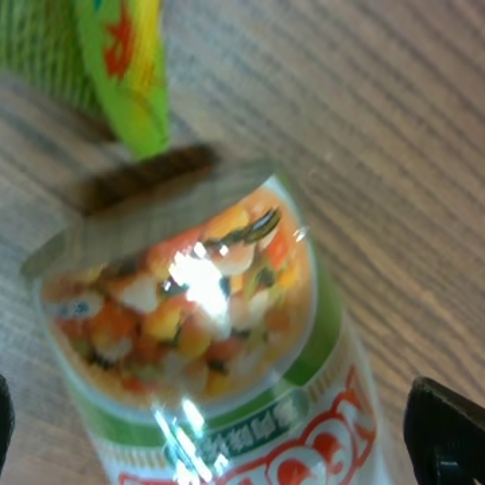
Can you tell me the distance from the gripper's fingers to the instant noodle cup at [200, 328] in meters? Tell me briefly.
The distance separating the instant noodle cup at [200, 328] from the fingertips is 0.016 m.
